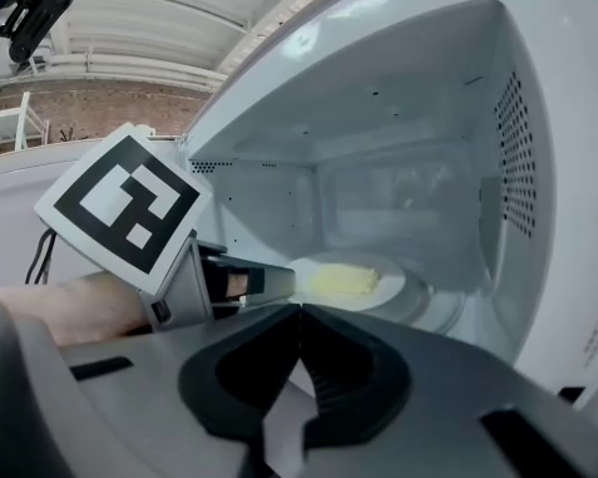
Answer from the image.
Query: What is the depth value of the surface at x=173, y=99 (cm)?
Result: 155.0 cm
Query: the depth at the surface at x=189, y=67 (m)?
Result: 1.291 m
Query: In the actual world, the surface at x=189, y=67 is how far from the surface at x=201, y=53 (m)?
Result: 0.352 m
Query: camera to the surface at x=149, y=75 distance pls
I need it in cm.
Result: 118.2 cm
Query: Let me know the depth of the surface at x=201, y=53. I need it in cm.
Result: 137.9 cm
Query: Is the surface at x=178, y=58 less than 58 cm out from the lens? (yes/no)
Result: no
